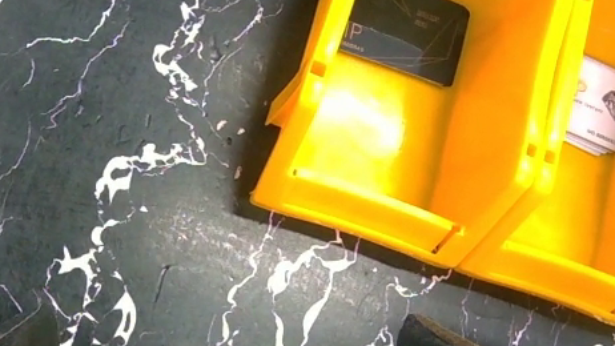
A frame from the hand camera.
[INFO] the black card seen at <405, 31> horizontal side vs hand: right
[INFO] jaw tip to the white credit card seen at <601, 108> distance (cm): 34.6
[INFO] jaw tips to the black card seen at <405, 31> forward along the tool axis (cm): 24.2
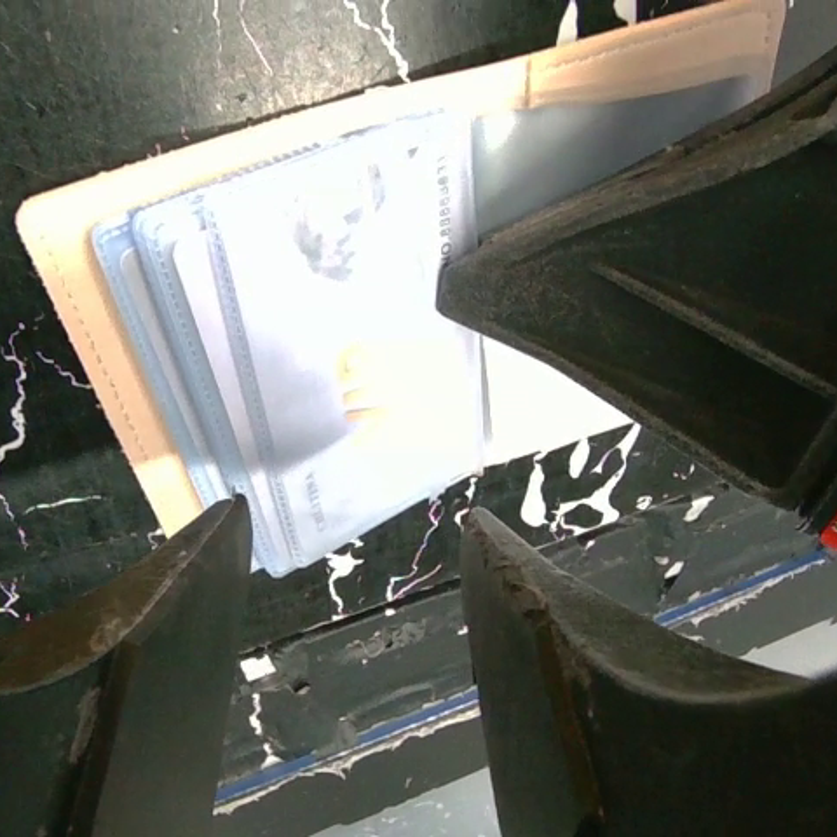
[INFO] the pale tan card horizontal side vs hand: right
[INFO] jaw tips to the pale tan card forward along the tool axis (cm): 8.6
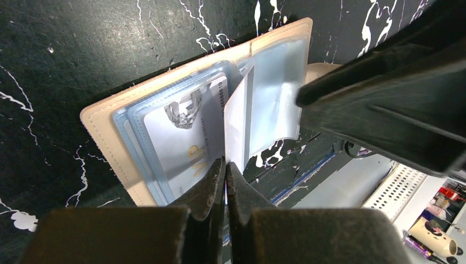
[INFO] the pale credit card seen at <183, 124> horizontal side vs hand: left
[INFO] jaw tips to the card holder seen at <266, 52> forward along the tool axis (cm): 6.1
